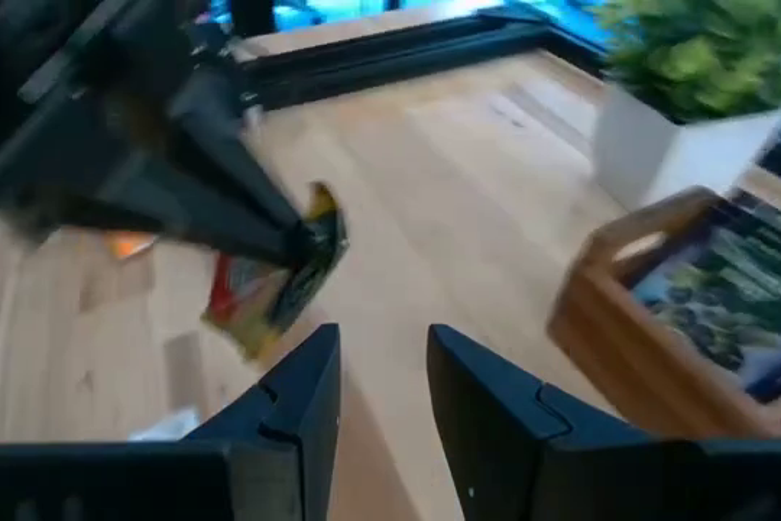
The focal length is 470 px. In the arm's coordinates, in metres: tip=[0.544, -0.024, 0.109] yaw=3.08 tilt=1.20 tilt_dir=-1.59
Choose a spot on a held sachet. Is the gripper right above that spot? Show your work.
Held sachet: at (288, 272)
Where the gripper would land: below the picture
Gap right in the picture ≈ -0.027 m
Gap up in the picture ≈ 0.027 m
Picture right, in the arm's axes = (cos(yaw), sin(yaw)) = (cos(3.08), sin(3.08)) = (-0.998, 0.062)
Picture up, in the arm's axes = (-sin(yaw), cos(yaw)) = (-0.062, -0.998)
Move = gap right × picture right + gap up × picture up = -0.027 × (-0.998, 0.062) + 0.027 × (-0.062, -0.998) = (0.025, -0.029) m
Target = tip + move = (0.544, -0.024) + (0.025, -0.029) = (0.569, -0.053) m
Distance to move = √(0.025² + (-0.029)²) = 0.038 m
Lined up (within 0.02 m)? 0.038 ≥ 0.02, so no
